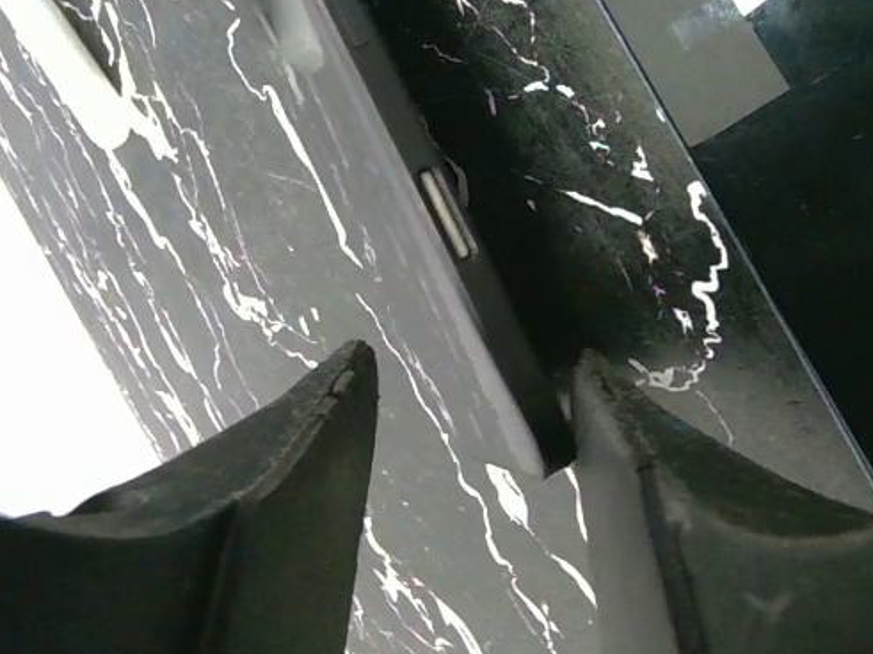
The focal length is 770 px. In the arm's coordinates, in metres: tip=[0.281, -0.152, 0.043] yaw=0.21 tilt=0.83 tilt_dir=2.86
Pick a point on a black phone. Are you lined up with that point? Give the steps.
Black phone: at (496, 313)
Going straight down, the gripper lands at: (554, 310)
Offset right in the picture ~ 0.007 m (as if seen from straight overhead; perspective puts the point's pixel left of the landing spot)
Offset up in the picture ~ 0.014 m
Picture right, in the arm's axes = (cos(yaw), sin(yaw)) = (cos(0.21), sin(0.21)) = (0.978, 0.208)
Picture up, in the arm's axes = (-sin(yaw), cos(yaw)) = (-0.208, 0.978)
Move = offset right * picture right + offset up * picture up = 0.007 * (0.978, 0.208) + 0.014 * (-0.208, 0.978) = (0.004, 0.015) m
New position = tip + move = (0.281, -0.152) + (0.004, 0.015) = (0.285, -0.137) m
Length of the move = sqrt(0.004**2 + 0.015**2) = 0.016 m
Lined up (within 0.02 m)? 0.016 < 0.02, so yes
